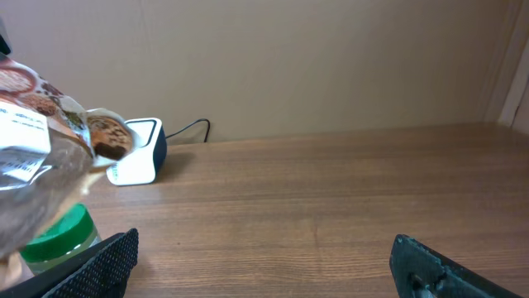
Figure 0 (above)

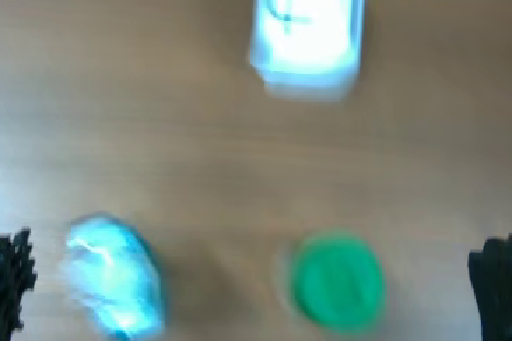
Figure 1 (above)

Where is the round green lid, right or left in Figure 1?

right

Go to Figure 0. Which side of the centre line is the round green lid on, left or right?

left

